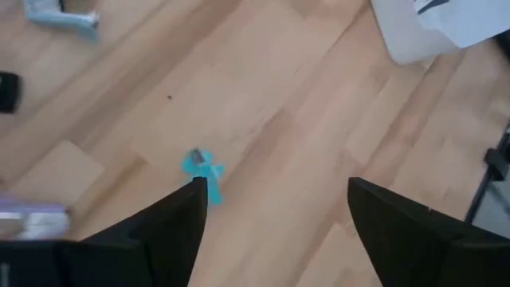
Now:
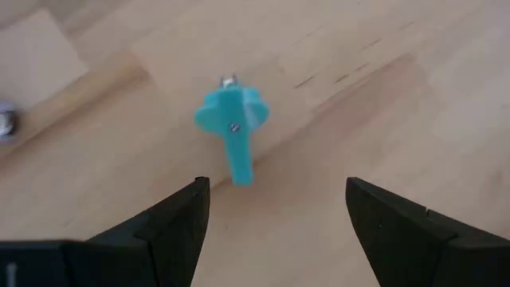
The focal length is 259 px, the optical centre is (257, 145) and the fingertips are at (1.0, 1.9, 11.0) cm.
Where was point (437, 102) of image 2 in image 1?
[302, 131]
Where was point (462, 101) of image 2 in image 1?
[315, 127]
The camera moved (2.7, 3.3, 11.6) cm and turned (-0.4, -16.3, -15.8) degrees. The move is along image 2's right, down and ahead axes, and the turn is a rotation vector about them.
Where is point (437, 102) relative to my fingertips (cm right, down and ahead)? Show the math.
Same point in image 1: (302, 131)
Lens distortion: small
With the camera's turn undone = (302, 131) rotated by (0.4, 16.3, 15.8) degrees = (386, 153)
Shift in x = 386 - 437 = -51 px
Pixels from centre = 386 - 257 = 129 px
Depth = (focal length · move right - pixels from centre · move ahead) / shift = (259 · 2.7 - 129 · 11.6) / (-51) = (699.3 - 1496.4) / (-51) = -797.1 / (-51) = 15.6 cm
Right of the camera ≈ 11.0 cm
Down from the camera ≈ -2.7 cm
Offset = (right, down, depth) - fingertips = (11.0, -2.7, 15.6) - (1.0, 1.9, 11.0) = (10.0, -4.6, 4.6) cm
Between the fingers? no
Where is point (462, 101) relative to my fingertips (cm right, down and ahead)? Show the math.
Same point in image 1: (315, 127)
Lens distortion: small
With the camera's turn undone = (315, 127) rotated by (0.4, 16.3, 15.8) degrees = (403, 152)
Shift in x = 403 - 462 = -59 px
Pixels from centre = 403 - 257 = 146 px
Depth = (focal length · move right - pixels from centre · move ahead) / shift = (259 · 2.7 - 146 · 11.6) / (-59) = (699.3 - 1693.6) / (-59) = -994.3 / (-59) = 16.9 cm
Right of the camera ≈ 13.6 cm
Down from the camera ≈ -2.9 cm
Offset = (right, down, depth) - fingertips = (13.6, -2.9, 16.9) - (1.0, 1.9, 11.0) = (12.6, -4.8, 5.9) cm
Between the fingers? no
